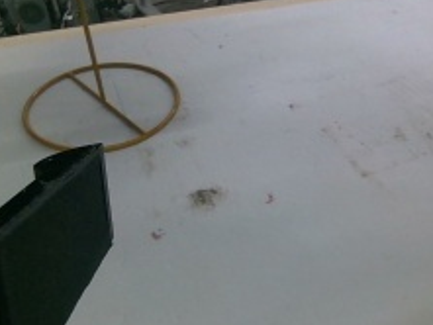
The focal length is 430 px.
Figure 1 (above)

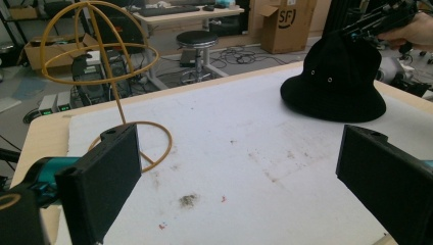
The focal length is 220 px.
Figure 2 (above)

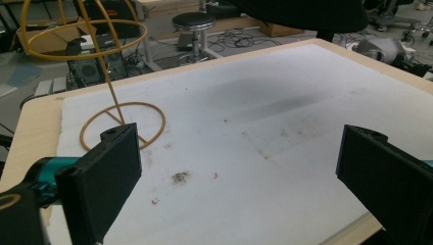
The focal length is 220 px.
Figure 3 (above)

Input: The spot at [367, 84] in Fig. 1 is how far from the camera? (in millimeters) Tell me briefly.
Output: 486 mm.
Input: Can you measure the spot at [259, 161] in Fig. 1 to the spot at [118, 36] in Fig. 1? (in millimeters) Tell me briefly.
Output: Around 306 mm.
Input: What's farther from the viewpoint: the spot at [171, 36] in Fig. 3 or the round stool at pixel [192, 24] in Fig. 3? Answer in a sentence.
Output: The spot at [171, 36] in Fig. 3 lies farther out.
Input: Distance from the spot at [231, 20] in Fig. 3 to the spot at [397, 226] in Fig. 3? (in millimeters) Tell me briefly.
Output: approx 3083 mm
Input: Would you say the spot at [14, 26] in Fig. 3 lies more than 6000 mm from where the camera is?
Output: No.
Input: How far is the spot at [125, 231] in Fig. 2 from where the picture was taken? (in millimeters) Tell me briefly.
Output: 305 mm, roughly.
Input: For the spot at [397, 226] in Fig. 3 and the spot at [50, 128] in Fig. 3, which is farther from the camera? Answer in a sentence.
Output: The spot at [50, 128] in Fig. 3 sits farther back.
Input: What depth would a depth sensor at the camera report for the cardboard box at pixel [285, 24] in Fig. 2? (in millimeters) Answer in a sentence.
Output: That's 2567 mm.
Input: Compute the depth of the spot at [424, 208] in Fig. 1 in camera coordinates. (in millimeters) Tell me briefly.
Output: Estimated at 348 mm.
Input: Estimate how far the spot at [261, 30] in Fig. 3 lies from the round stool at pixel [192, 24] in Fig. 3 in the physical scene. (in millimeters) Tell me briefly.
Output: Around 1614 mm, point to point.
